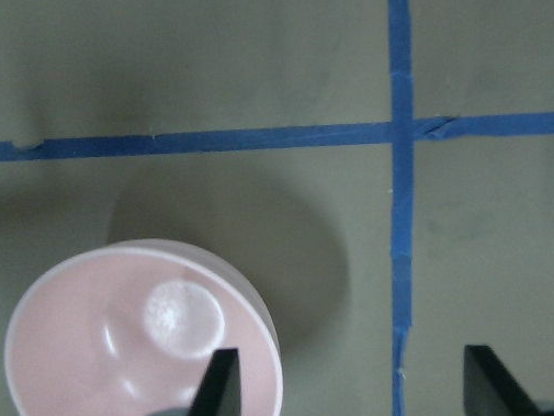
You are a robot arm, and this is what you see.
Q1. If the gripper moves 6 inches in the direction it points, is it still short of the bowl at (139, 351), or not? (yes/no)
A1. No

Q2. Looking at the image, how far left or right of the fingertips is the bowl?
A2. Compared with the fingertips, the bowl sits off to the side by 4.0 inches left.

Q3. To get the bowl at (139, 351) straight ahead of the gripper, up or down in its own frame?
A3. For pointing at the bowl at (139, 351), the required vertical shift in gripper coordinates is down.

